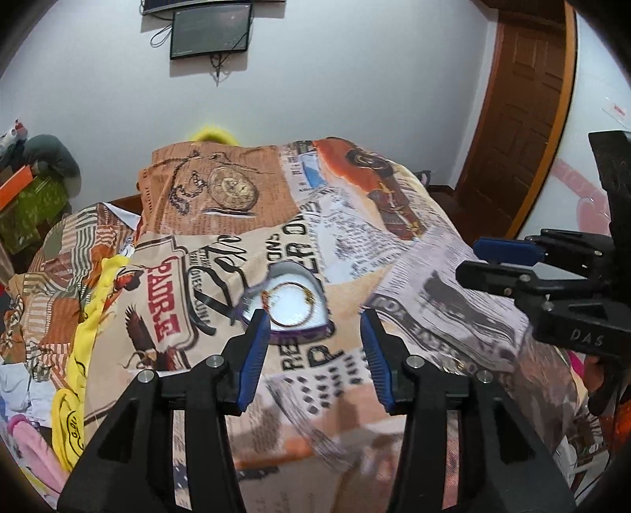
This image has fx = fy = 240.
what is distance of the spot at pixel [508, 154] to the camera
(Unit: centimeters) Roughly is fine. It's 133 centimeters away.
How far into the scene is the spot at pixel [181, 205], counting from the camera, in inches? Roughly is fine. Roughly 18 inches.
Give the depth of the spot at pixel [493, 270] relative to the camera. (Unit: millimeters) 115 millimeters or so.
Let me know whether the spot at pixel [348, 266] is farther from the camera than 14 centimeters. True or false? true
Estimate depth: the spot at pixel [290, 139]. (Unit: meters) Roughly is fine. It's 1.34 meters away.
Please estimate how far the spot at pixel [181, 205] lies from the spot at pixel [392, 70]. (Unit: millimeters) Around 1515 millimeters.
